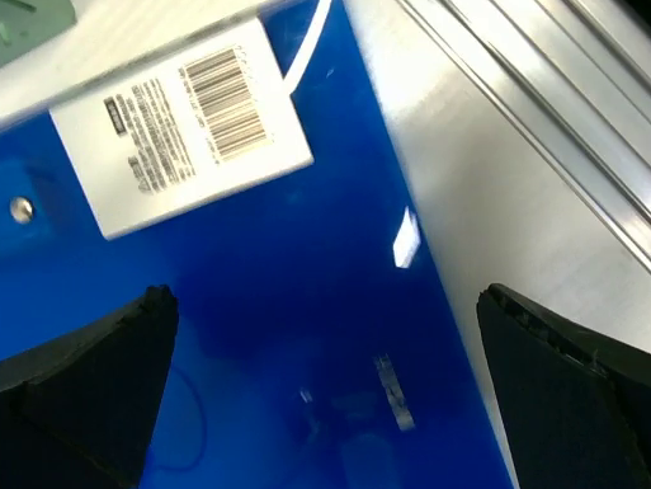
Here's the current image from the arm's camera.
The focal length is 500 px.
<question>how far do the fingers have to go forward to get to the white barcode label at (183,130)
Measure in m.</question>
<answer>0.036 meters</answer>
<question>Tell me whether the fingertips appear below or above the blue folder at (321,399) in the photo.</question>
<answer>above</answer>
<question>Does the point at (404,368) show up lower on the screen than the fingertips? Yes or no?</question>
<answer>yes</answer>
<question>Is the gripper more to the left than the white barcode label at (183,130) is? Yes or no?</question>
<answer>no</answer>
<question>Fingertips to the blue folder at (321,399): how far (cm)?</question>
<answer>3.7 centimeters</answer>
